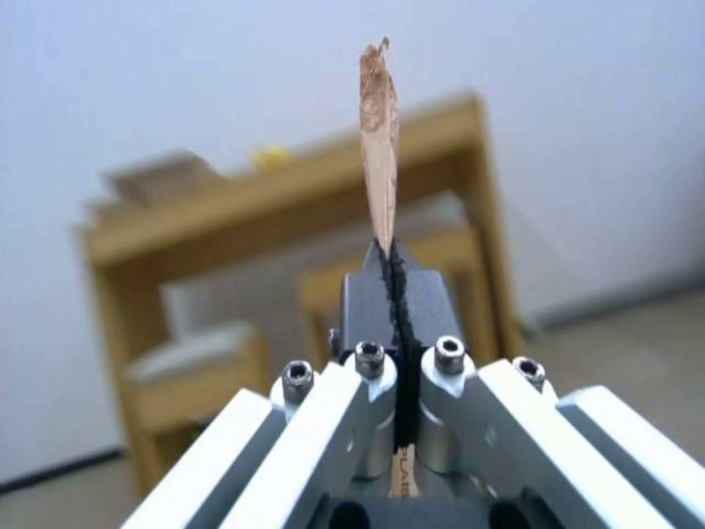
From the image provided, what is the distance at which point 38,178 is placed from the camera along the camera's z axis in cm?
160.8

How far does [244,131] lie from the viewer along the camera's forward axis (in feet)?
5.167

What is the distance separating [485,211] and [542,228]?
2.117ft

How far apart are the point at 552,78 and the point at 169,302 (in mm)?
1859

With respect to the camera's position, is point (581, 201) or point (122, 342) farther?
point (581, 201)

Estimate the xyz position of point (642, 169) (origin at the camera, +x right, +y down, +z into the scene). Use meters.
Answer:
(1.282, -0.320, 1.591)

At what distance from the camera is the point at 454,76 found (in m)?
1.551

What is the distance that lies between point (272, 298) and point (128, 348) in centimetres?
56.7

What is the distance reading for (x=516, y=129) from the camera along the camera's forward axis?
5.178 ft

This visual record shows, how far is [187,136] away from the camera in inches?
62.19

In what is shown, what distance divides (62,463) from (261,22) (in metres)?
1.814

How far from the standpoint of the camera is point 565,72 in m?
1.549

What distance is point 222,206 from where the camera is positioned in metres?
1.164

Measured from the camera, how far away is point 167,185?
121.9 cm

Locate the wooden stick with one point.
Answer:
(380,140)

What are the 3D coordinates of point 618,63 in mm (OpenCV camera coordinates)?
(1142, -653, 1544)

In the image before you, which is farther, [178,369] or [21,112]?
[21,112]
